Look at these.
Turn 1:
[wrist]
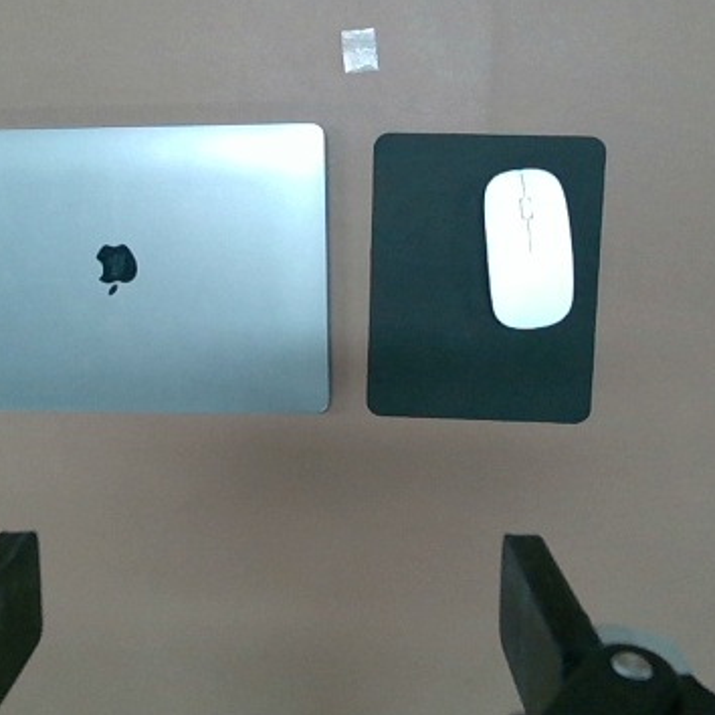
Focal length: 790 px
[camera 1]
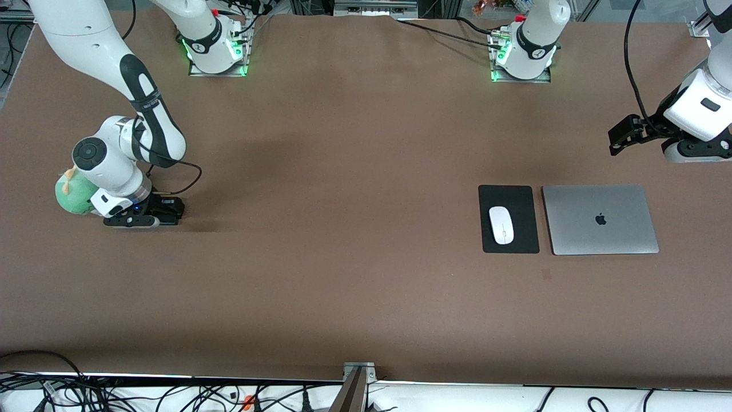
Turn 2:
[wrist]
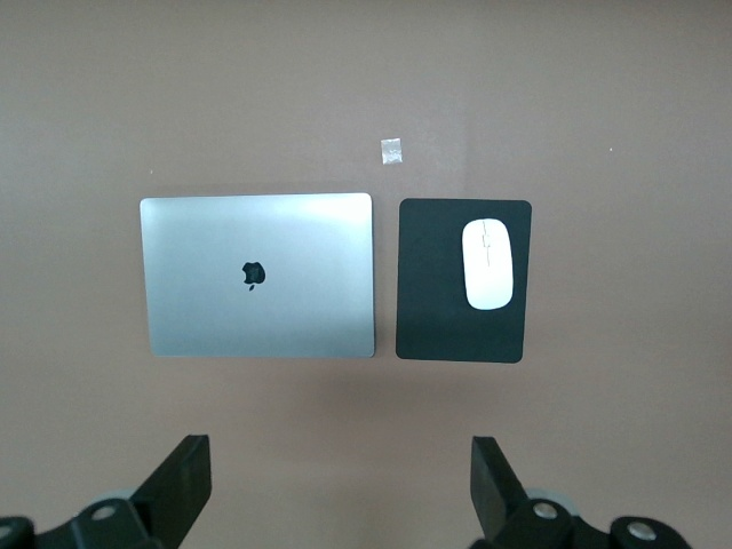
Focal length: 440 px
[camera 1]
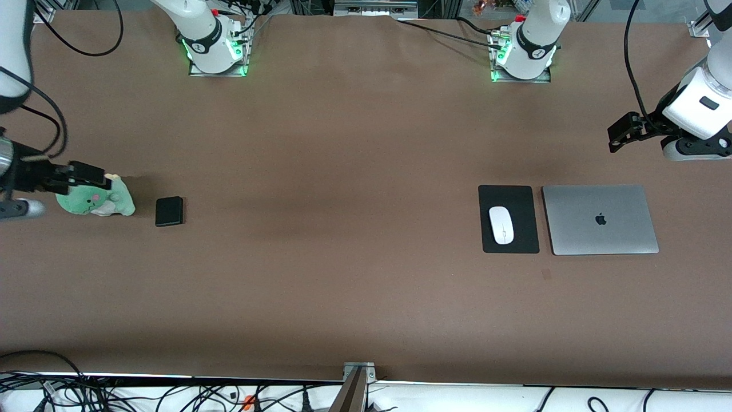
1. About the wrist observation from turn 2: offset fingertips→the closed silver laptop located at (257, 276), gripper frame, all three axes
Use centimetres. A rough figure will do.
left: 14 / up: 3 / forward: 41
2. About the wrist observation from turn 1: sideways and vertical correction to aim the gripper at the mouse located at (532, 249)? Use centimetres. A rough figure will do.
right: 15 / up: 3
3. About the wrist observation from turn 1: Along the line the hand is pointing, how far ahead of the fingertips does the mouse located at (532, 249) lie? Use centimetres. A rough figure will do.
38
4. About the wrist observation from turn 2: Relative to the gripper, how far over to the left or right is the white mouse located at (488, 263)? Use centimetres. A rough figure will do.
right: 15
